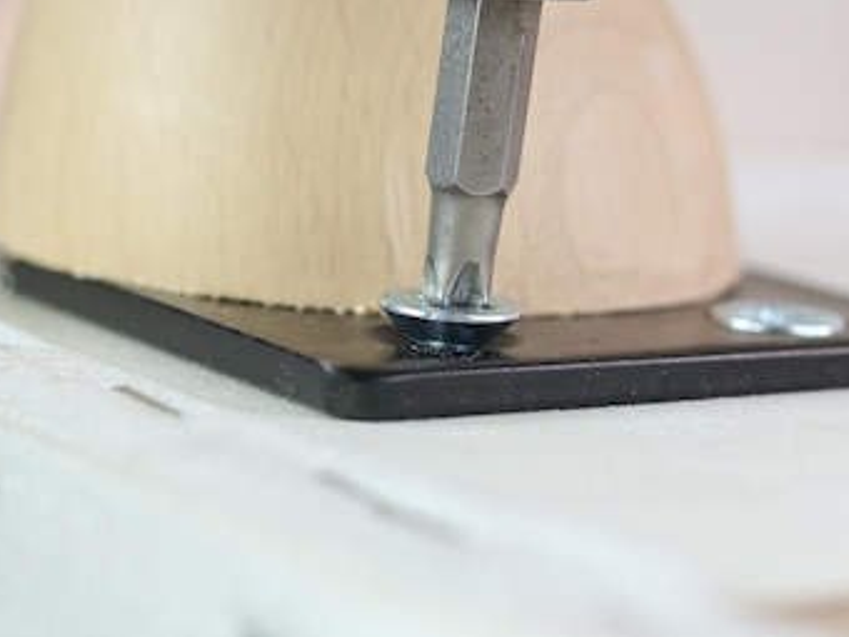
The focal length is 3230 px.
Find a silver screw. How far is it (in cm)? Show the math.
Location: (777, 318)
Opposite edges: (712, 313), (847, 325)
Span in pixels = √((847 - 712)² + (325 - 313)²) = 136 px
Real span ≈ 1.1 cm
Distance from the camera = focal length · real span / span in pixels = 3230 · 1.1 / 136 = 26.1 cm
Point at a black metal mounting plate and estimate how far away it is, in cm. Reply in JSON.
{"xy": [518, 358], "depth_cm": 23.3}
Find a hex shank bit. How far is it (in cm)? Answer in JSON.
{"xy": [473, 168], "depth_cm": 23.1}
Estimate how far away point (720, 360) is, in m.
0.24
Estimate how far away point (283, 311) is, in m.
0.25
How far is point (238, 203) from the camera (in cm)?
25.2
